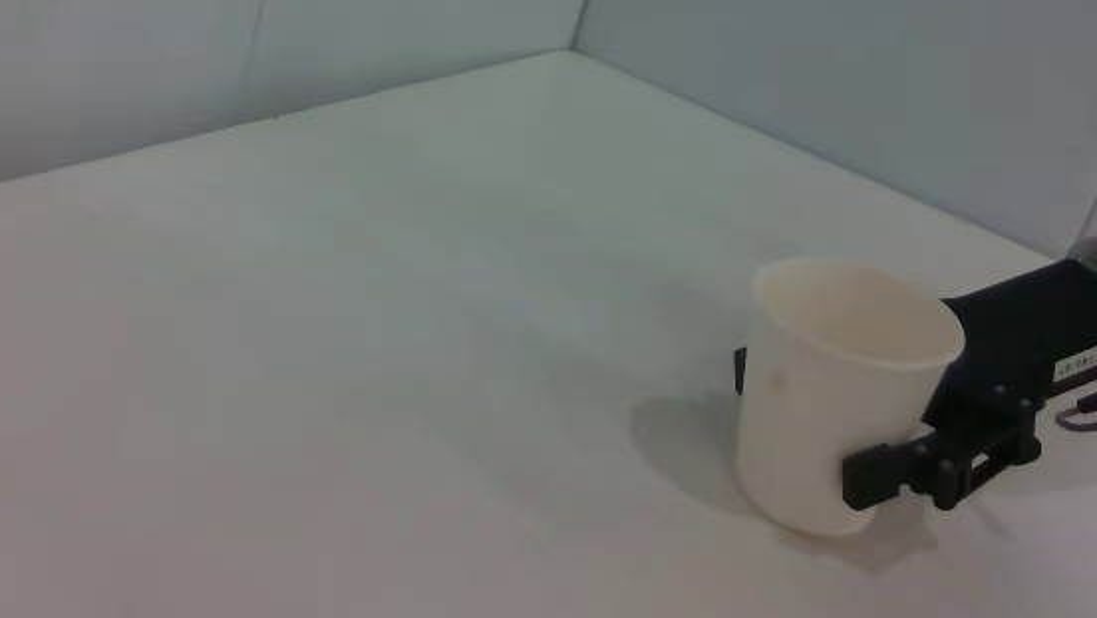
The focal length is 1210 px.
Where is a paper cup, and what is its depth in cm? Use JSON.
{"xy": [837, 410], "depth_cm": 41.2}
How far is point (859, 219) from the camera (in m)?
0.781
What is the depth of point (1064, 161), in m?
0.794
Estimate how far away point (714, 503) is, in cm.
43.9
